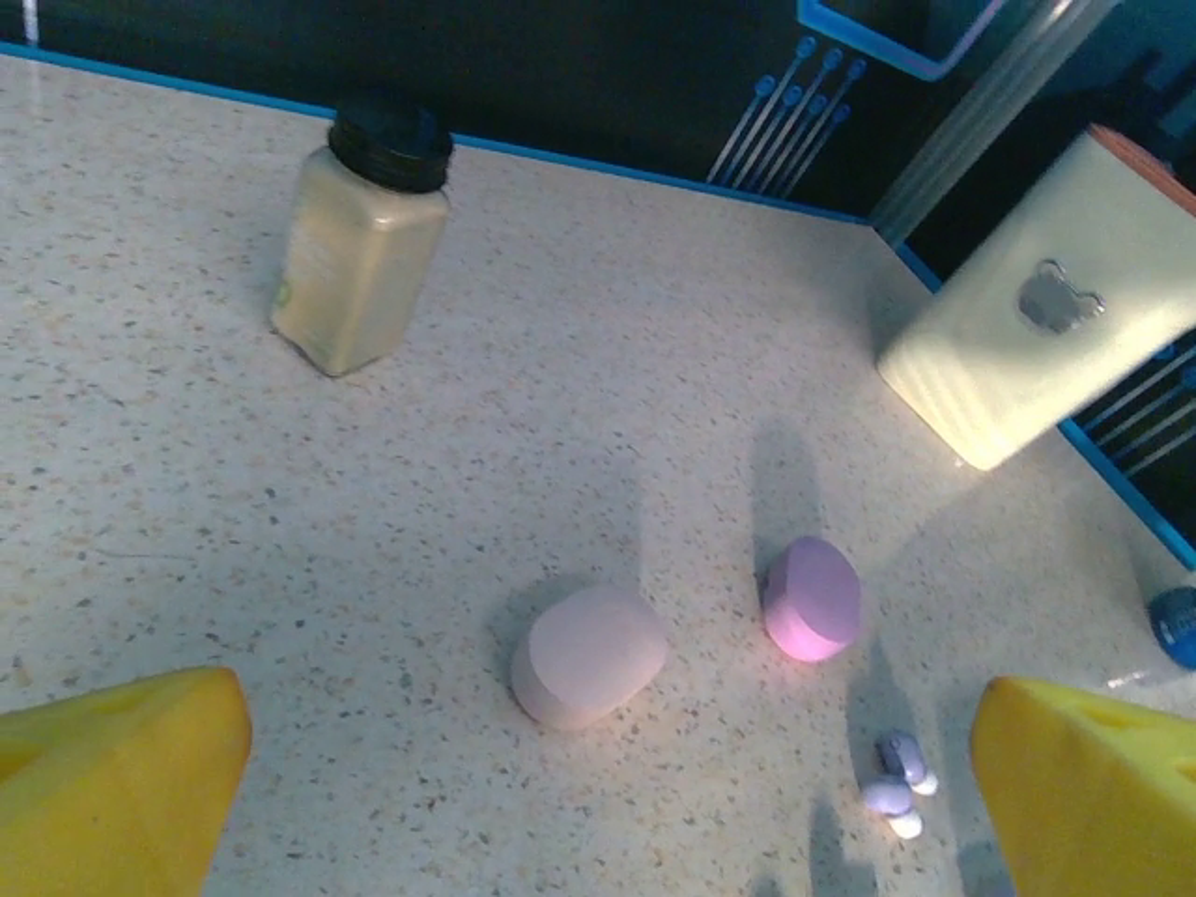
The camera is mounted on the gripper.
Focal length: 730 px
<question>Going by the photo, to move the purple case at (813, 598) to where the pink case at (589, 654) is, would you go right or left?</question>
<answer>Left.</answer>
<question>is the pink case at (589, 654) narrow enough for a gripper opening of 0.09 m? (yes/no)</question>
<answer>Yes.</answer>
<question>Is the purple case at (813, 598) too wide to grasp if the fingers open to 0.06 m? (yes/no)</question>
<answer>No.</answer>
